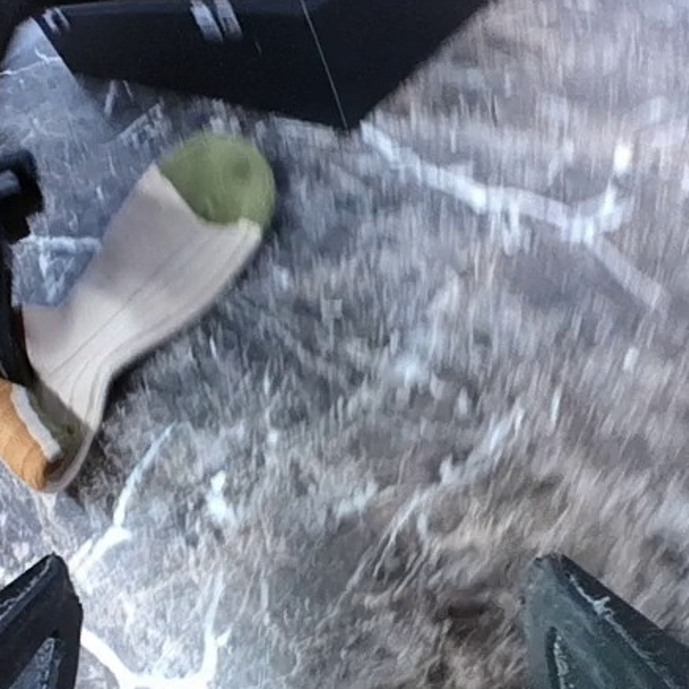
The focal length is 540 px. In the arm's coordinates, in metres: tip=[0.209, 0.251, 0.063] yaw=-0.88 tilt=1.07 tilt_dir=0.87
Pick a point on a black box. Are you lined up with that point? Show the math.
Black box: pixel (317, 52)
Going straight down, the gripper lands at: (367, 610)
Error right in the picture ≈ 0.003 m
Error up in the picture ≈ 0.217 m
Picture right, in the arm's axes = (cos(yaw), sin(yaw)) = (cos(-0.88), sin(-0.88)) = (0.637, -0.771)
Picture up, in the arm's axes = (-sin(yaw), cos(yaw)) = (0.771, 0.637)
Move = error right · picture right + error up · picture up = 0.003 · (0.637, -0.771) + 0.217 · (0.771, 0.637) = (0.169, 0.136) m
Goal = tip + move = (0.209, 0.251) + (0.169, 0.136) = (0.378, 0.387) m
Length of the move = √(0.169² + 0.136²) = 0.217 m
Lined up (within 0.02 m)? 0.217 ≥ 0.02, so no
